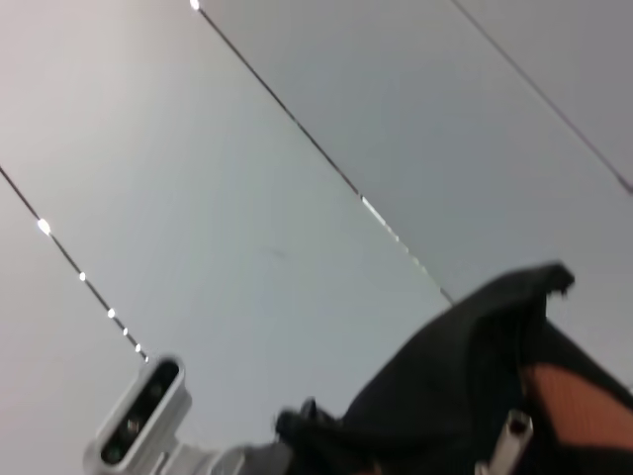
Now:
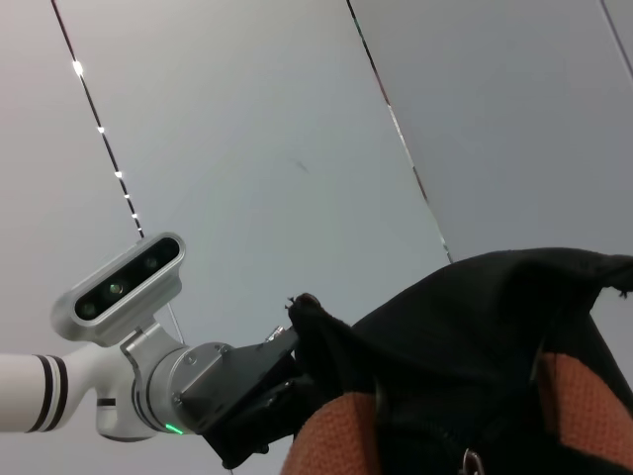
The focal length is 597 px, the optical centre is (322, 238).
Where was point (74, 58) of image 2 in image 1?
[38, 218]
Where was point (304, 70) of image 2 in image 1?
[248, 158]
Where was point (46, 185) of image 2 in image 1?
[47, 343]
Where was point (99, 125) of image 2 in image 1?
[78, 271]
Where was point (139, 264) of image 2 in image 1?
[147, 396]
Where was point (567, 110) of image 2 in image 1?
[488, 119]
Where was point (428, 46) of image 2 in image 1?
[350, 101]
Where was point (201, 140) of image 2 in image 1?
[176, 252]
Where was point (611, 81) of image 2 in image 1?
[515, 83]
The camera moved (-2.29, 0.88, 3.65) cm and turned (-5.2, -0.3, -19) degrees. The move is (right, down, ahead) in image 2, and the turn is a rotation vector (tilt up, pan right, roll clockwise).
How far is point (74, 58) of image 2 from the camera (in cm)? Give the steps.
In image 1: (38, 218)
Lens distortion: small
Without the rotation = (38, 218) rotated by (5.2, 0.3, 19) degrees = (69, 72)
Parallax in y = 72 − 58 = 14 px
Pixels from centre = 72 − 238 = -166 px
Depth = (focal length × move down − pixels from centre × move ahead) ÷ parallax = (597 × 0.88 − (-166) × 3.65) ÷ 14 = (525.36 − (-605.9)) ÷ 14 = 1131.26 ÷ 14 = 80.8 cm
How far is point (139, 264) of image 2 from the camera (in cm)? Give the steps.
In image 1: (147, 396)
Lens distortion: small
Without the rotation = (147, 396) rotated by (5.2, 0.3, 19) degrees = (121, 277)
Parallax in x = 121 − 139 = -18 px
Pixels from centre = 121 − 322 = -201 px
Depth = (focal length × move right − pixels from centre × move ahead) ÷ parallax = (597 × (-2.29) − (-201) × 3.65) ÷ (-18) = (-1367.13 − (-733.65)) ÷ (-18) = -633.48 ÷ (-18) = 35.2 cm
